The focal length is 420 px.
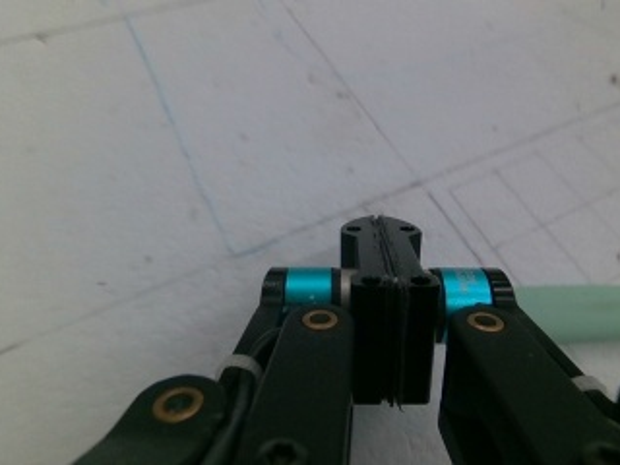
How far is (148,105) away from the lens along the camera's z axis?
15.5 centimetres

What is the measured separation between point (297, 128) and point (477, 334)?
0.104m

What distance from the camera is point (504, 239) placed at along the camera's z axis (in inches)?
4.96

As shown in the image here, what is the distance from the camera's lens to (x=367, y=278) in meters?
0.078

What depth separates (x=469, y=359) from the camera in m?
0.062

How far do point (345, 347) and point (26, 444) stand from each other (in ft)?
0.270

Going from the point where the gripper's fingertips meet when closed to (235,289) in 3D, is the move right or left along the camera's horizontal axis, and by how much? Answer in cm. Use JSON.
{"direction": "left", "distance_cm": 3.7}

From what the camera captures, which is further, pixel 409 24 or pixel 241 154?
pixel 409 24

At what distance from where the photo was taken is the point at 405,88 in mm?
161

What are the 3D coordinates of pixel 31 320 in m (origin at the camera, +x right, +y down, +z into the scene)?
(-0.072, 0.023, 0.113)

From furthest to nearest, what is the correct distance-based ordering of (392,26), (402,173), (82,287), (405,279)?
(392,26), (402,173), (82,287), (405,279)

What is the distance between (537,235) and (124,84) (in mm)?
154

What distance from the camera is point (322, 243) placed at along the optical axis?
0.125 metres

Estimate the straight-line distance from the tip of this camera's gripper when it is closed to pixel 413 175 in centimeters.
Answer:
4.1

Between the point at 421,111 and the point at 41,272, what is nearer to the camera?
the point at 41,272

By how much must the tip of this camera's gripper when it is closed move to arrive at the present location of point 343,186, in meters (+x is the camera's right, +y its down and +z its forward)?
(-0.005, -0.022, 0.023)

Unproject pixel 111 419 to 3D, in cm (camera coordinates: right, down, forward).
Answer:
(-4.6, 4.4, 10.0)

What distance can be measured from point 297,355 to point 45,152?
124 millimetres

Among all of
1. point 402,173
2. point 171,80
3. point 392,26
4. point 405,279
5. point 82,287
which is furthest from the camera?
point 392,26

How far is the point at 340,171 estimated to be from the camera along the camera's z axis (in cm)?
13.9

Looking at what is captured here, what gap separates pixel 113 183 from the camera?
13.6 centimetres

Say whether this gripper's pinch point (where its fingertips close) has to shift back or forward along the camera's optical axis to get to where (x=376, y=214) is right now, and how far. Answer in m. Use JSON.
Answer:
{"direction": "forward", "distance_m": 0.018}

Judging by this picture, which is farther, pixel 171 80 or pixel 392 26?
pixel 392 26

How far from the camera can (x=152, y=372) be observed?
0.105 meters

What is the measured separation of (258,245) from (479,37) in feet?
0.453

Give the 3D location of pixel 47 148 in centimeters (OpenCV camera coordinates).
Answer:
(-8.7, -2.8, 14.3)
